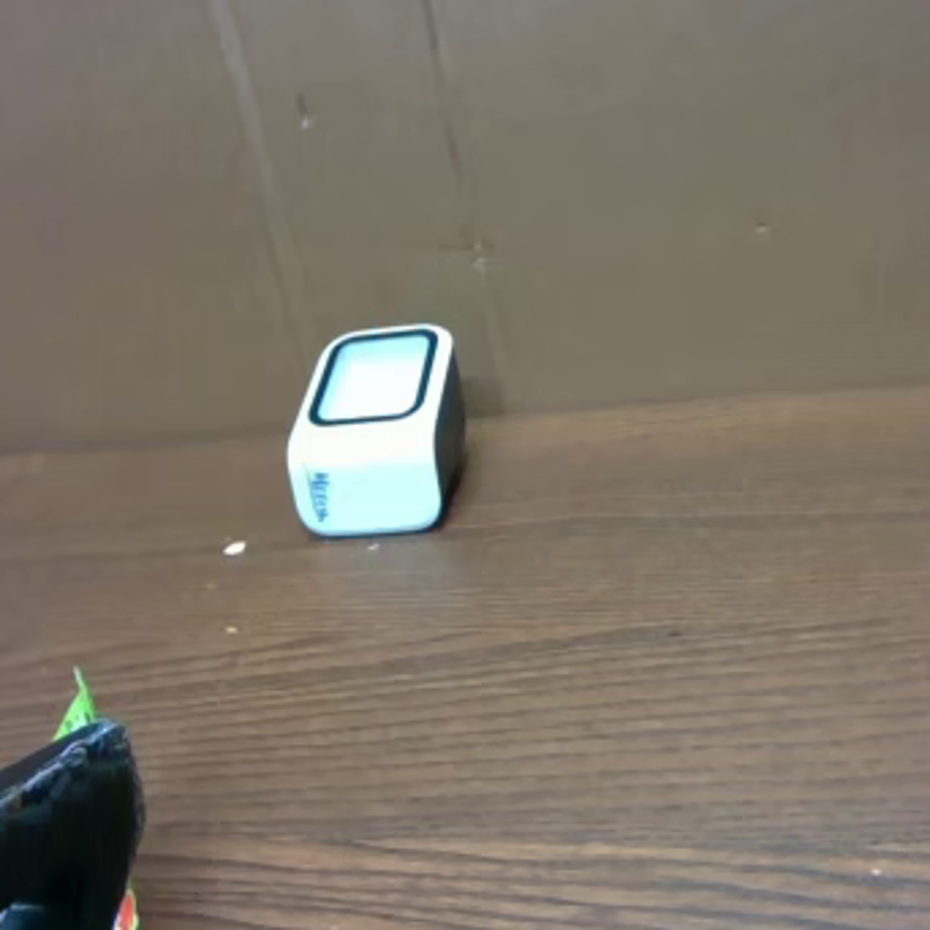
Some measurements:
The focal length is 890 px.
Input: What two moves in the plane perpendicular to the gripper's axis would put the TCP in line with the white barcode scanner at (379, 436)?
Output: Left by 4.2 inches, down by 5.2 inches
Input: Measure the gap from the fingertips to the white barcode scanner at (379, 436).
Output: Around 16.6 inches
